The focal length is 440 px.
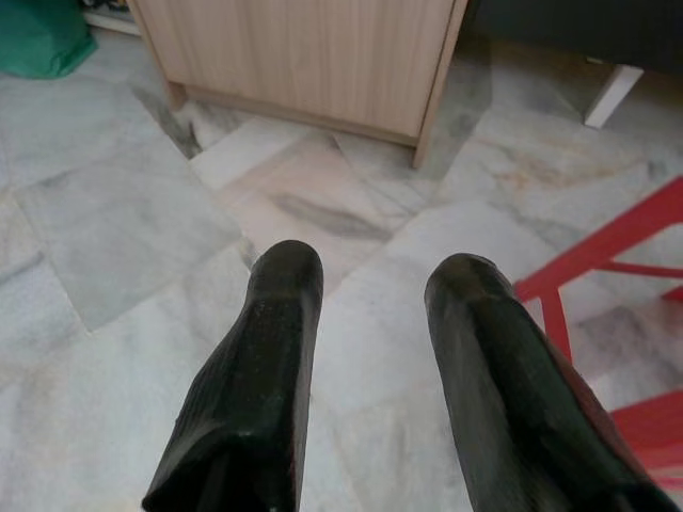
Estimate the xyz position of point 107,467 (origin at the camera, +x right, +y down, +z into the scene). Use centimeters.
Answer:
(-34.9, 31.7, 63.6)

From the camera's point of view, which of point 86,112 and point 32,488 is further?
point 86,112

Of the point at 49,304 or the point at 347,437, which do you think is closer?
the point at 347,437

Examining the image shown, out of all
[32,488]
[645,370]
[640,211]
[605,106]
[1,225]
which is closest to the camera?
[640,211]

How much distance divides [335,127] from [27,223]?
0.634 meters

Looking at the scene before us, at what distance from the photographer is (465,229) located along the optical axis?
2.826ft

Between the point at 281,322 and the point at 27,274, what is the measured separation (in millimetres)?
911

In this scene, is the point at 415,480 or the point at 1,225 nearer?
the point at 415,480

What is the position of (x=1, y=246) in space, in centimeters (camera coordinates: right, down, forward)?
(-64.2, -1.3, 80.9)

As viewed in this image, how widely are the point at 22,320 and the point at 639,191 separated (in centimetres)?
122.0

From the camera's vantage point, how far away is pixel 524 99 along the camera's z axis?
1036mm

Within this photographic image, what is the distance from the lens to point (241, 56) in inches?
31.36

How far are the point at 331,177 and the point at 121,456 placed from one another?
2.016 feet

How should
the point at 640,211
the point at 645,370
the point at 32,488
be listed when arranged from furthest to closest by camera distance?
the point at 645,370, the point at 32,488, the point at 640,211

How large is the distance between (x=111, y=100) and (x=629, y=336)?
1171 millimetres

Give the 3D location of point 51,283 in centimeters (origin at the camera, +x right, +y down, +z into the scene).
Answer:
(-52.6, 5.3, 77.7)

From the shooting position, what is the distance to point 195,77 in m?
0.873

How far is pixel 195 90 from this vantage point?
0.936m

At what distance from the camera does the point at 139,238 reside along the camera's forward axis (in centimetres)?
82.7

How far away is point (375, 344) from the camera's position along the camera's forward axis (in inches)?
29.08

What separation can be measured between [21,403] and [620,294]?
104.2 cm

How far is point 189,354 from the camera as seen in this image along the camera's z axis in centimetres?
72.3

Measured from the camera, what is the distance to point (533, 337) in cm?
6.8
